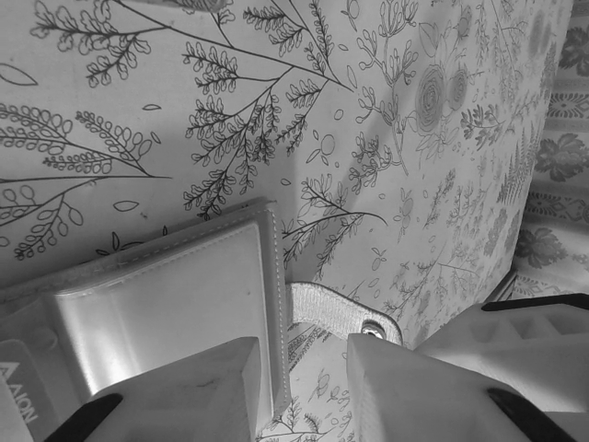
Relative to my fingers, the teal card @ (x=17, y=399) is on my left.
